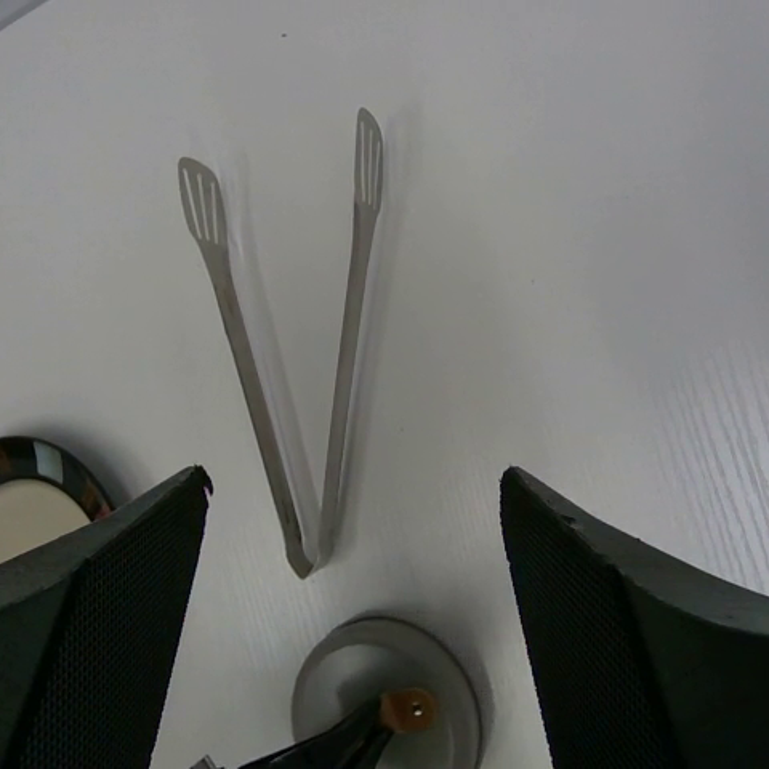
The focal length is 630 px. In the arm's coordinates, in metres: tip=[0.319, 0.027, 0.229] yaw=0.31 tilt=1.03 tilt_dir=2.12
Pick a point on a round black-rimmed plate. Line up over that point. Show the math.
Round black-rimmed plate: pixel (10, 495)
Going straight down, the gripper lands at: (498, 465)
Offset right in the image: about -0.358 m
Offset up in the image: about -0.025 m
Image right, in the arm's axes = (cos(yaw), sin(yaw)) = (cos(0.31), sin(0.31)) = (0.952, 0.305)
Image up, in the arm's axes = (-sin(yaw), cos(yaw)) = (-0.305, 0.952)
Move = offset right * image right + offset up * image up = -0.358 * (0.952, 0.305) + (-0.025) * (-0.305, 0.952) = (-0.333, -0.133) m
New position = tip + move = (0.319, 0.027) + (-0.333, -0.133) = (-0.014, -0.106) m
Distance to move = sqrt((-0.333)^2 + (-0.133)^2) = 0.359 m
Lined up already (within 0.02 m)? 0.359 >= 0.02, so no
